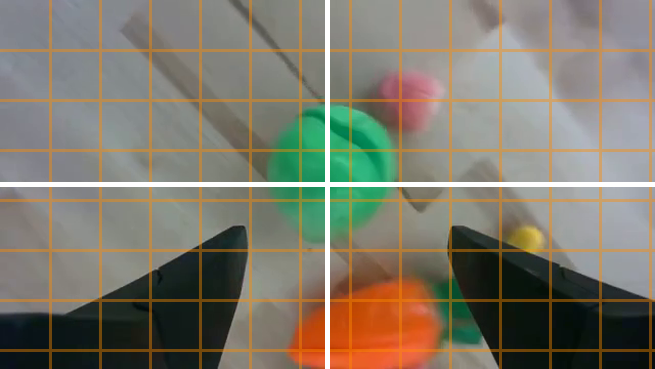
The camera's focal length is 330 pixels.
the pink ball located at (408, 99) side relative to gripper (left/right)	right
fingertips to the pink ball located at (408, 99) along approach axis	4.2 cm
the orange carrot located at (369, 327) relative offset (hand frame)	0.7 cm to the right, 5.0 cm down, 1.5 cm forward
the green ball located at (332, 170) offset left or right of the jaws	0.9 cm to the left
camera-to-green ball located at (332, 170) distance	11.4 cm
